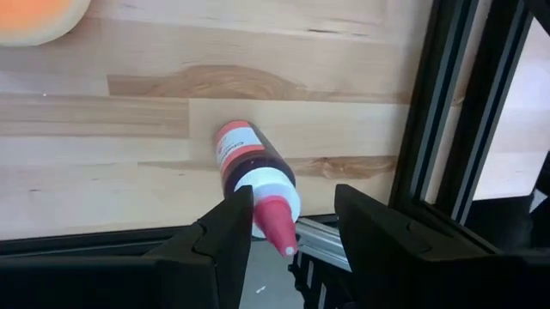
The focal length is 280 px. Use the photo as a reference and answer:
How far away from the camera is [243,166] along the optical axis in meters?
0.129

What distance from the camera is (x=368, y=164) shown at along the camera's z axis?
25.2 centimetres

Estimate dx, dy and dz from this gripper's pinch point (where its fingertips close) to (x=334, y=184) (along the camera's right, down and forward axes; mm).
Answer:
(43, 8, 140)

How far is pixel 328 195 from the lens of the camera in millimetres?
252

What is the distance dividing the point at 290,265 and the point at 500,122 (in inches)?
9.36

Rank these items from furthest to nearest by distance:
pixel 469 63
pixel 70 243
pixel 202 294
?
pixel 469 63 → pixel 70 243 → pixel 202 294

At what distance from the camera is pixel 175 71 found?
182mm

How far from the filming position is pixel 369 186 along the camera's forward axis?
262mm

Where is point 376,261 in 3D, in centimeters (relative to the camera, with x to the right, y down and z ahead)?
(2.8, 2.9, 7.5)

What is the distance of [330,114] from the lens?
0.734 feet

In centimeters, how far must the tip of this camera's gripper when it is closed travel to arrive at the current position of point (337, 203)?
1.4

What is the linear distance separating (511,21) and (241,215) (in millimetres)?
259

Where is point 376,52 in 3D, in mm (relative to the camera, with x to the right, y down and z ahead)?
(79, -78, 215)

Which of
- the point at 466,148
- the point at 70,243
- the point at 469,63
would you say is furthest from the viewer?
the point at 466,148

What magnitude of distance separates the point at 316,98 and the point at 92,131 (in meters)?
0.157

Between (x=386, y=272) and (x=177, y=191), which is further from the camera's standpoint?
(x=177, y=191)

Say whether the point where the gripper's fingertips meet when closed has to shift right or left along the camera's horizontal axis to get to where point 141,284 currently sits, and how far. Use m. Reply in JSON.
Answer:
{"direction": "left", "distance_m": 0.027}

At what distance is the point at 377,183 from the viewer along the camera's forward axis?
0.263 metres

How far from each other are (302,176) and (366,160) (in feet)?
0.201

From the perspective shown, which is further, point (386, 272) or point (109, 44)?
point (109, 44)

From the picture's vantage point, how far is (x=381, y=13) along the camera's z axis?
0.663 feet

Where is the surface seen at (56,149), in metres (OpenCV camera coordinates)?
(-0.139, -0.003, 0.177)

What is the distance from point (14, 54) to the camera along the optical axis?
156 mm

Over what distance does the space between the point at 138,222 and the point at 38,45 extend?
0.415 feet

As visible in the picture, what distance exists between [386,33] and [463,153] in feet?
0.434

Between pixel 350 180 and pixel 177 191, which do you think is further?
pixel 350 180

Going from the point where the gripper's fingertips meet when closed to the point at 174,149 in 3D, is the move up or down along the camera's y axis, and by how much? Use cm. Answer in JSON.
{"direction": "up", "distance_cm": 2.1}
